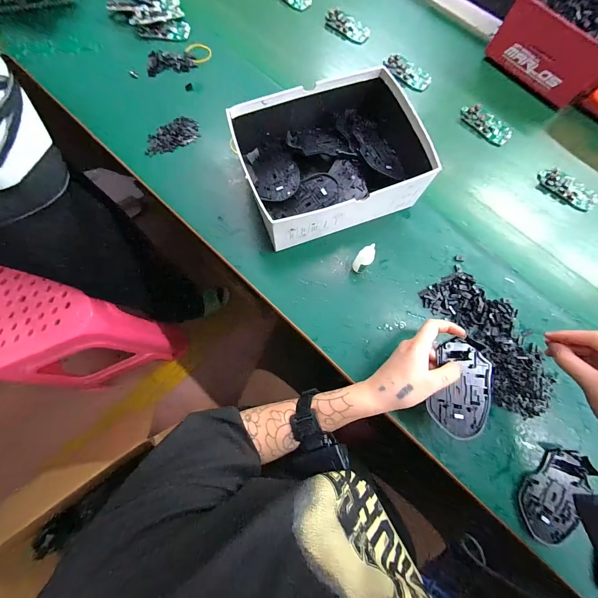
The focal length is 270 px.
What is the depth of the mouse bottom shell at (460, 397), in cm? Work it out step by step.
Edge pixels: (467, 341), (451, 436)
Real span: about 11.8 cm
Apparent span = sqrt((467 - 451)^2 + (436 - 341)^2) = 96 px
Depth = focal length * real span / apparent span = 270 * 11.8 / 96 = 33.2 cm
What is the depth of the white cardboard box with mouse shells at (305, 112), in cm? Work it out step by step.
Edge pixels: (246, 180), (422, 121)
Real span: about 27.9 cm
Apparent span = sqrt((422 - 246)^2 + (180 - 121)^2) = 186 px
Depth = focal length * real span / apparent span = 270 * 27.9 / 186 = 40.5 cm
